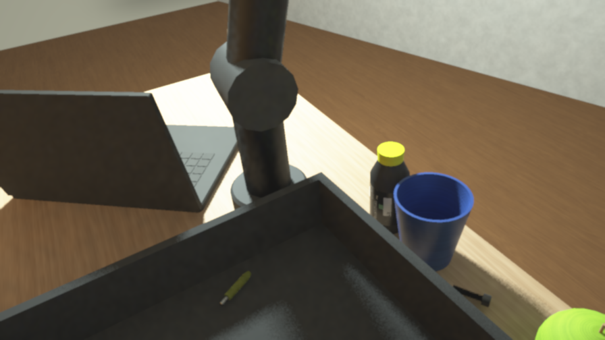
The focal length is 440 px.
Input: Could you estimate how far the plug at 235,287 is from the camera?
Output: 19.4 inches
Input: Find the distance between the bottle at 386,183 and the camera.
Output: 20.0 inches
Input: distance camera the cup at 432,205
Output: 20.5 inches
Input: Camera distance of the bolt at 467,293?
Output: 18.3 inches
Input: Depth estimate for pixel 228,133, please.
Output: 29.9 inches
Input: Is the distance from the camera to pixel 330,212 greater than the distance to pixel 194,164?
Output: nope
Input: Depth-wise, which is further back, pixel 316,228 or pixel 318,295?
Output: pixel 316,228
